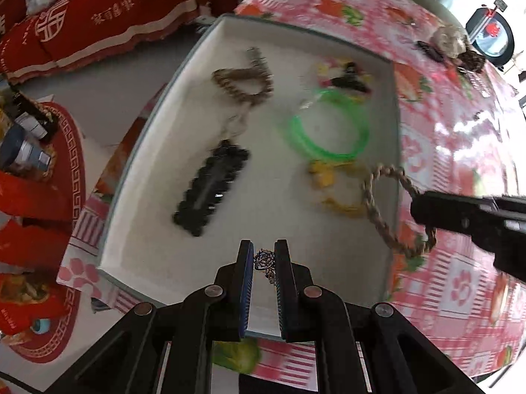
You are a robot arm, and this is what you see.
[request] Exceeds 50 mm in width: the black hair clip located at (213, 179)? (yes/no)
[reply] no
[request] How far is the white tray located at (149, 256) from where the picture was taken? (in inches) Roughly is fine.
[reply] The white tray located at (149, 256) sits about 6 in away.
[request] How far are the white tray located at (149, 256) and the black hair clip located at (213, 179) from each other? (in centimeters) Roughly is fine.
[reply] Just about 8 cm.
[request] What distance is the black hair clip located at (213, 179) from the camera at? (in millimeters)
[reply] I'd estimate 177 mm.
